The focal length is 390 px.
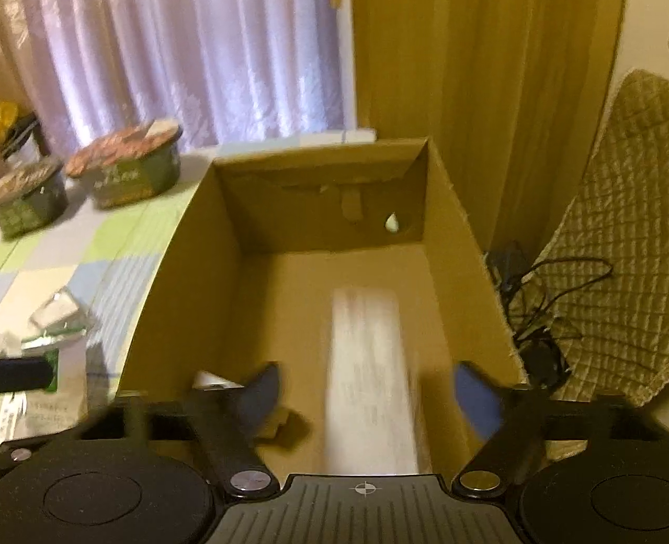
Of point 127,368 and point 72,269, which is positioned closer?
point 127,368

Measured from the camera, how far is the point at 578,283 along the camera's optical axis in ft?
2.08

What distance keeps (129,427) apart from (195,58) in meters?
1.56

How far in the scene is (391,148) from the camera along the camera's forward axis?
0.35 m

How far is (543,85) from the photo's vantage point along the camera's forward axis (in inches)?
22.88

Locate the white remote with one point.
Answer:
[370,382]

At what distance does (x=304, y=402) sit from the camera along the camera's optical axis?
31.2 cm

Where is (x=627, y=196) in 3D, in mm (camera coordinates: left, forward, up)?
(-475, 500, 126)

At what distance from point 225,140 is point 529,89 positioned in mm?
1271

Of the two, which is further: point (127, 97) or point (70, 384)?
point (127, 97)

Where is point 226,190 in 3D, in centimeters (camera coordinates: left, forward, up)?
(10.9, 37.7, 8.1)

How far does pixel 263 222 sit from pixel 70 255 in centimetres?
33.3

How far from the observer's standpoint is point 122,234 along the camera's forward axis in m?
0.51

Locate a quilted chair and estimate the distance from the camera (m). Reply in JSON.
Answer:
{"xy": [668, 236], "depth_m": 0.408}

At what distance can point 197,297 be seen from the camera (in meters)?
0.31

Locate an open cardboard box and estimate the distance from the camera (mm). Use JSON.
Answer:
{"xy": [192, 310], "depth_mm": 299}

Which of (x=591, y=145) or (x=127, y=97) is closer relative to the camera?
(x=591, y=145)

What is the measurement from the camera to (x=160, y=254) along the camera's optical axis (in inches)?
18.44

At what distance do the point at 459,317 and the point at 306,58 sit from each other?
131.8 cm

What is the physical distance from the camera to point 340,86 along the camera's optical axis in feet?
4.52
